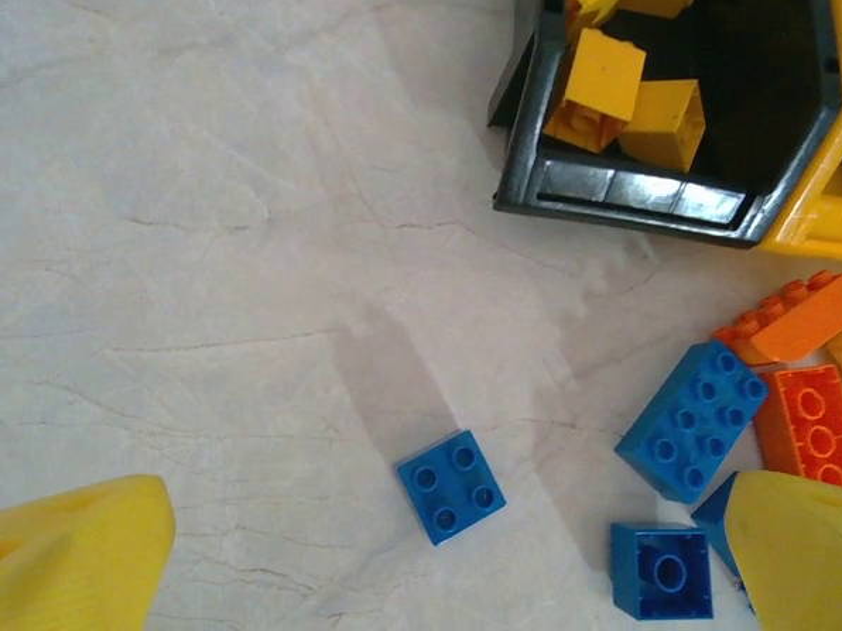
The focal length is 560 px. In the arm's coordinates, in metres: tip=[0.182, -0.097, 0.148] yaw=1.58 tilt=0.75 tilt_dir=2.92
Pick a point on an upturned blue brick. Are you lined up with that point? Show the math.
Upturned blue brick: at (660, 568)
Where the gripper would land, going straight down: (374, 473)
Offset right in the image ≈ 0.110 m
Offset up in the image ≈ -0.036 m
Image right, in the arm's axes = (cos(yaw), sin(yaw)) = (cos(1.58), sin(1.58)) = (-0.009, 1.000)
Image up, in the arm's axes = (-sin(yaw), cos(yaw)) = (-1.000, -0.009)
Move = offset right * image right + offset up * image up = 0.110 * (-0.009, 1.000) + (-0.036) * (-1.000, -0.009) = (0.035, 0.110) m
New position = tip + move = (0.182, -0.097) + (0.035, 0.110) = (0.217, 0.013) m
Length of the move = sqrt(0.035^2 + 0.110^2) = 0.115 m
Lined up (within 0.02 m)? 0.115 >= 0.02, so no
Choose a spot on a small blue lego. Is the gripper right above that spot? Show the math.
Small blue lego: at (452, 484)
Where the gripper would land, going straight down: (374, 473)
Offset right in the image ≈ 0.029 m
Offset up in the image ≈ -0.004 m
Image right, in the arm's axes = (cos(yaw), sin(yaw)) = (cos(1.58), sin(1.58)) = (-0.009, 1.000)
Image up, in the arm's axes = (-sin(yaw), cos(yaw)) = (-1.000, -0.009)
Move = offset right * image right + offset up * image up = 0.029 * (-0.009, 1.000) + (-0.004) * (-1.000, -0.009) = (0.004, 0.029) m
New position = tip + move = (0.182, -0.097) + (0.004, 0.029) = (0.186, -0.068) m
Length of the move = sqrt(0.004^2 + 0.029^2) = 0.029 m
Lined up (within 0.02 m)? 0.029 >= 0.02, so no
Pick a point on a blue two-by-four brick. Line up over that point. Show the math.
Blue two-by-four brick: at (694, 421)
Where the gripper would land, going straight down: (374, 473)
Offset right in the image ≈ 0.127 m
Offset up in the image ≈ 0.020 m
Image right, in the arm's axes = (cos(yaw), sin(yaw)) = (cos(1.58), sin(1.58)) = (-0.009, 1.000)
Image up, in the arm's axes = (-sin(yaw), cos(yaw)) = (-1.000, -0.009)
Move = offset right * image right + offset up * image up = 0.127 * (-0.009, 1.000) + 0.020 * (-1.000, -0.009) = (-0.021, 0.127) m
New position = tip + move = (0.182, -0.097) + (-0.021, 0.127) = (0.161, 0.030) m
Length of the move = sqrt((-0.021)^2 + 0.127^2) = 0.129 m
Lined up to begin with (within 0.02 m)? 0.129 >= 0.02, so no
